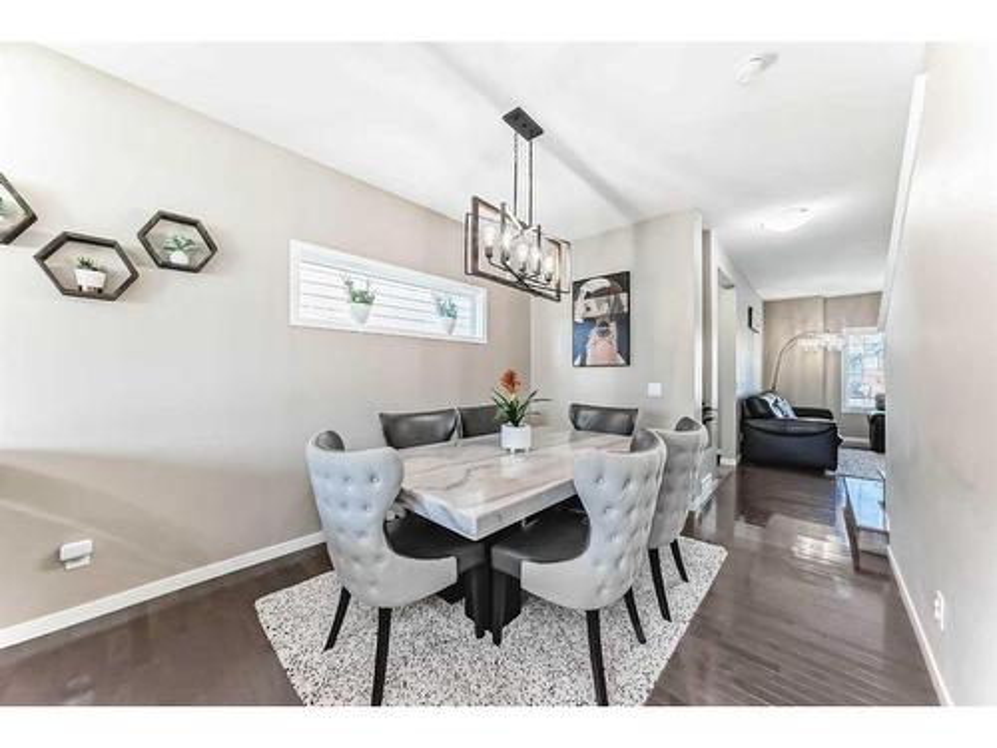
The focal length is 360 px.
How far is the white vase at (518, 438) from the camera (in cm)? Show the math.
Edge pixels: (500, 438), (532, 438)
Actual size ≈ 18.7 cm
Size in pixels = 532 − 500 = 32 px
Distance = focal length × actual size / size in pixels = 360 × 18.7 / 32 = 210.4 cm
